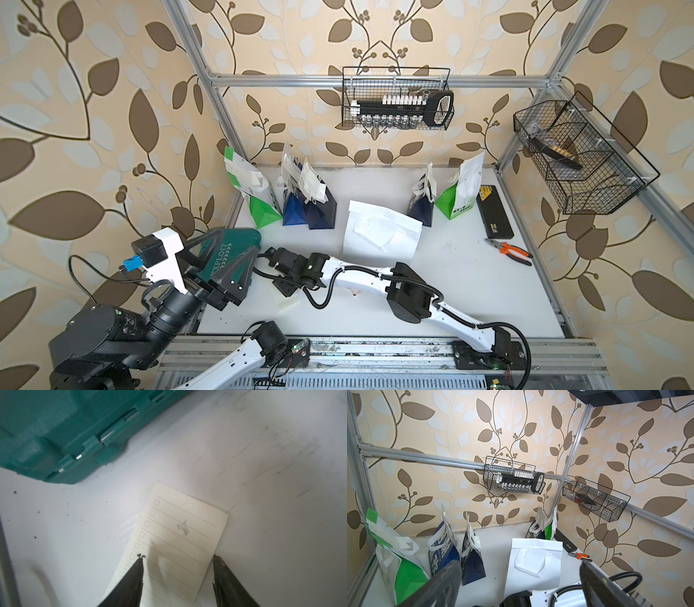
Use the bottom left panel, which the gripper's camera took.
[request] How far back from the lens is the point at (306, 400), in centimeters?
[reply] 9.9
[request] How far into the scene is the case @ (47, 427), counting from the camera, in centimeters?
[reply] 8.1
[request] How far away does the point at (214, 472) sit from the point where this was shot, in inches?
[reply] 4.1
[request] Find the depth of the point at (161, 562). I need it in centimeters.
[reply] 10.1
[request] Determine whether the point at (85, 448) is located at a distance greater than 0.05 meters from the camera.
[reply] Yes.
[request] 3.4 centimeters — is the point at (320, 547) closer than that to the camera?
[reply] No.
